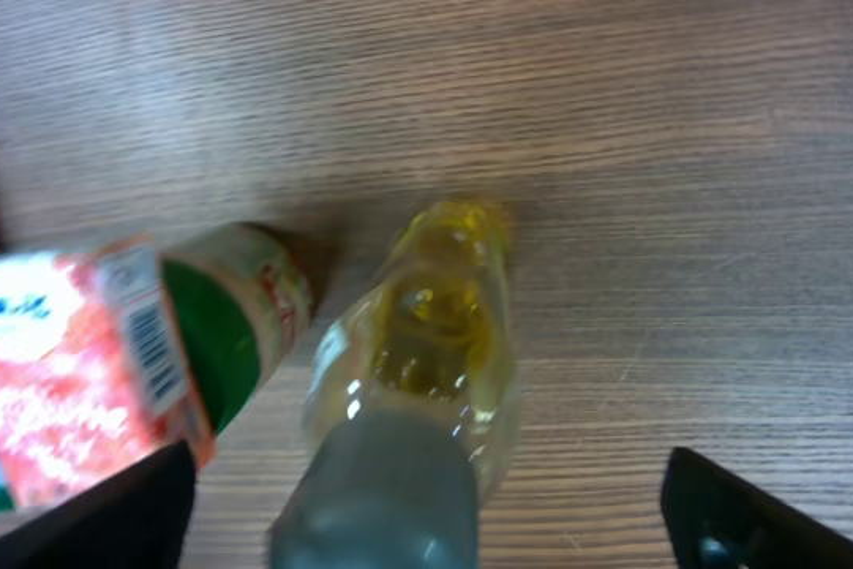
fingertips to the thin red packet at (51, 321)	0.093 m to the left / 0.010 m up / 0.038 m forward
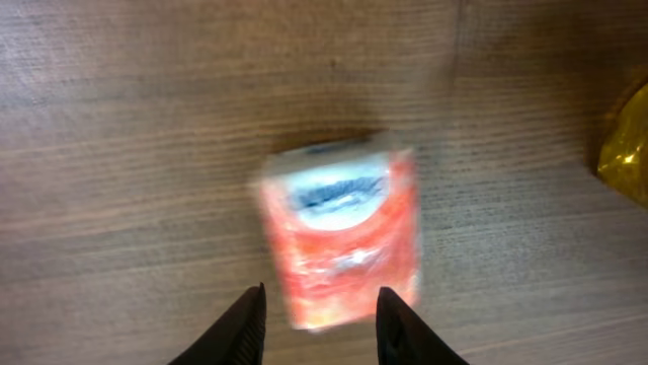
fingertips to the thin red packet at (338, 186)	0.006 m to the right / 0.021 m up / 0.034 m forward
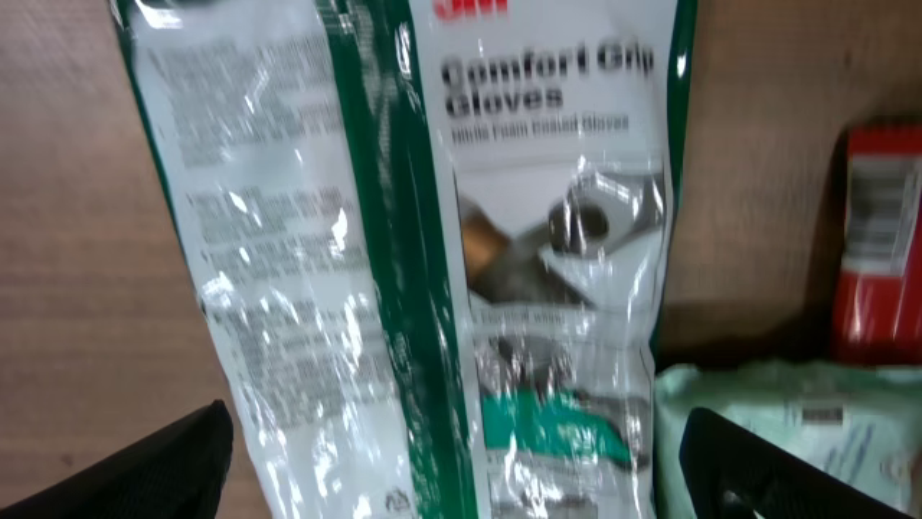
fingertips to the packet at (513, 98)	0.013 m to the right / 0.060 m up / 0.042 m forward
